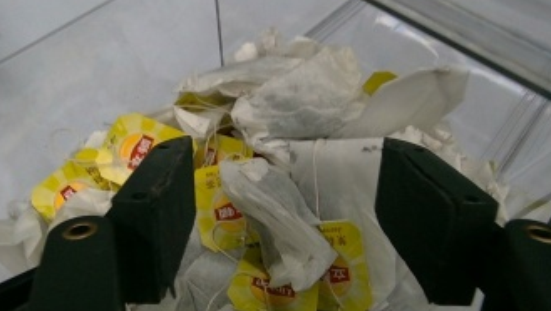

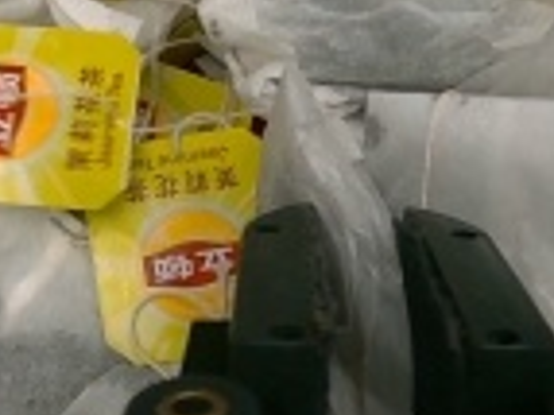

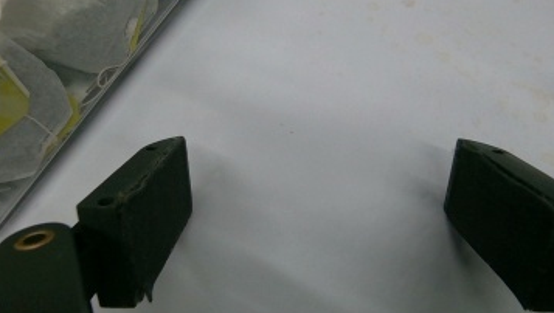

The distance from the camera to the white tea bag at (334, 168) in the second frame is 3.8 inches.
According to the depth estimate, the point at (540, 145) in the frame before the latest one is 4.2 inches from the camera.
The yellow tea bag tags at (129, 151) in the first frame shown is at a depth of 5.4 inches.
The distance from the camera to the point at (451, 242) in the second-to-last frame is 3.5 inches.
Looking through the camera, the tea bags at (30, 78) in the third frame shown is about 3.5 inches away.
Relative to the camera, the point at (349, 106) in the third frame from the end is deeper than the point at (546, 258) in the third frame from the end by 3.4 inches.
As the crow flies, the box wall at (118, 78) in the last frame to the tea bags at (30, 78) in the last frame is 1.5 inches.
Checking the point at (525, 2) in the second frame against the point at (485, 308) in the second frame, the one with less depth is the point at (485, 308) in the second frame.
